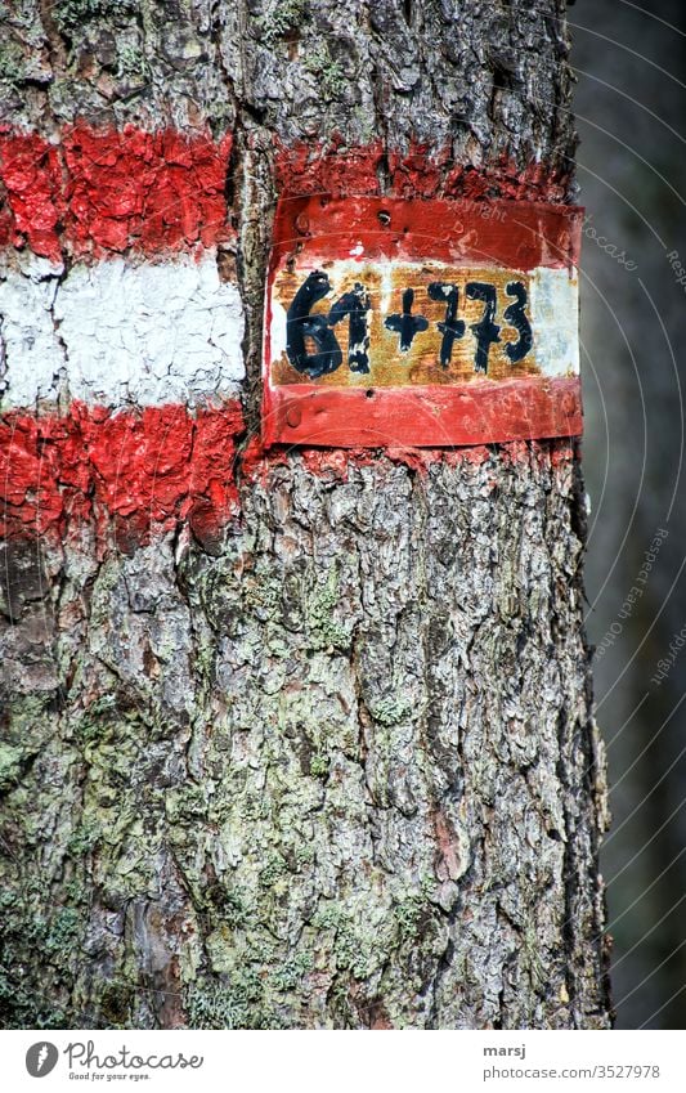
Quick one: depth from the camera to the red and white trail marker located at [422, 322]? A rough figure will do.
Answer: Roughly 696 millimeters
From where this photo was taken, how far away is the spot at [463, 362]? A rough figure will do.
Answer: Roughly 709 millimeters
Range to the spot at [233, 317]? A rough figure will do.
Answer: Roughly 684 millimeters
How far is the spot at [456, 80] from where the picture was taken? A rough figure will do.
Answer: Roughly 705 millimeters
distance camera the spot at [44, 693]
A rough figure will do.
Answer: Roughly 694 millimeters
